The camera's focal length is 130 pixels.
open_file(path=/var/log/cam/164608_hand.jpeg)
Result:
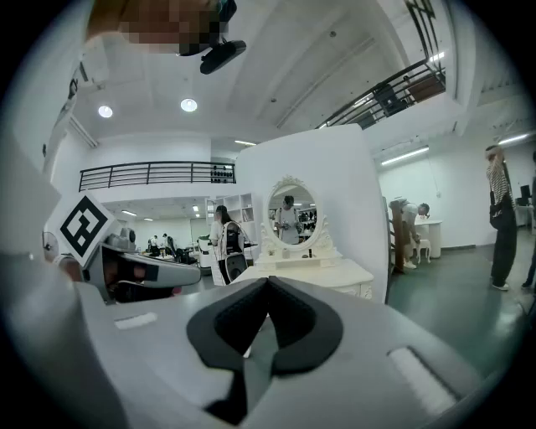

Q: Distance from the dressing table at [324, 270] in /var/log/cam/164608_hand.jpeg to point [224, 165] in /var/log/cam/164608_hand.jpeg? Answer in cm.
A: 482.8
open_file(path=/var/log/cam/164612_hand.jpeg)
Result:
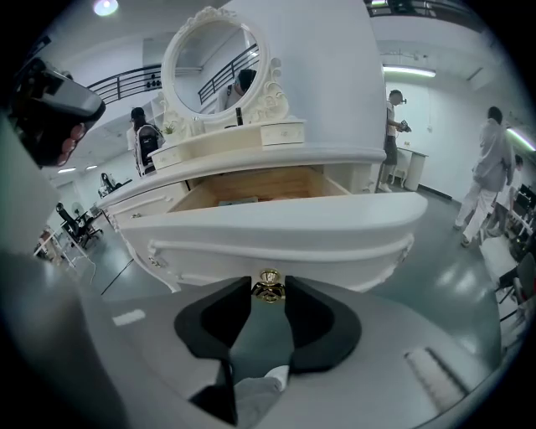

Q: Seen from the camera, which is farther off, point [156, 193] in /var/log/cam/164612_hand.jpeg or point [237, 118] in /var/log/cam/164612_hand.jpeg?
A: point [237, 118] in /var/log/cam/164612_hand.jpeg
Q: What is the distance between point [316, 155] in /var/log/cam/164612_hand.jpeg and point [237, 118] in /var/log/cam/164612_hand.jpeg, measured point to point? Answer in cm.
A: 40.0
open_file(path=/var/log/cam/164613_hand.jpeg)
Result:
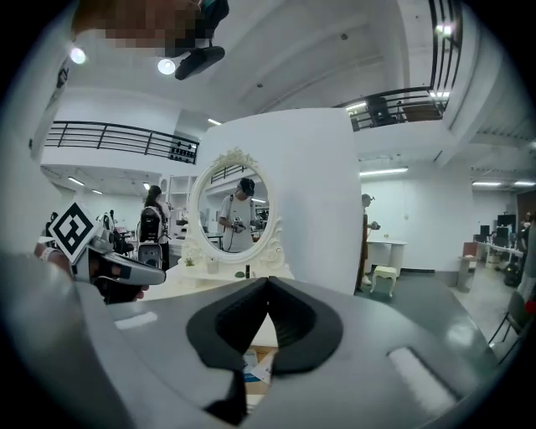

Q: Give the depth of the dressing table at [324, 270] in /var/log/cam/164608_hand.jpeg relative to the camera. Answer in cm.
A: 89.6
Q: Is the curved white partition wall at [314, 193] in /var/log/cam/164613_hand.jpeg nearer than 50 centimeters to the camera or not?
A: no
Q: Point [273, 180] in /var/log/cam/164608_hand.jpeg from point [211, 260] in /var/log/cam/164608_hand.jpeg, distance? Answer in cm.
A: 221.6
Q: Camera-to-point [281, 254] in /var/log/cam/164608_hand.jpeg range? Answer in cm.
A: 109.7
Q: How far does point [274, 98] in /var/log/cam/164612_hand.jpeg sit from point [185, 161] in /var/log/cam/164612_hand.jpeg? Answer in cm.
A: 48.6
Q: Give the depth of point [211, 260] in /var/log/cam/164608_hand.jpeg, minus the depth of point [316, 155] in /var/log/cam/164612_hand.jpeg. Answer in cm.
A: 245.6
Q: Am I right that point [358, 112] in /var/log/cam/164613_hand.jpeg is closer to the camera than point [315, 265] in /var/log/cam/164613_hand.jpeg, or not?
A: no
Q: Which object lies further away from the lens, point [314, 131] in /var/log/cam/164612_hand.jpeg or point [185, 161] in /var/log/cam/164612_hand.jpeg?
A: point [314, 131] in /var/log/cam/164612_hand.jpeg
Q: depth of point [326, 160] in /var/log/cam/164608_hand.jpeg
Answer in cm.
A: 127.7
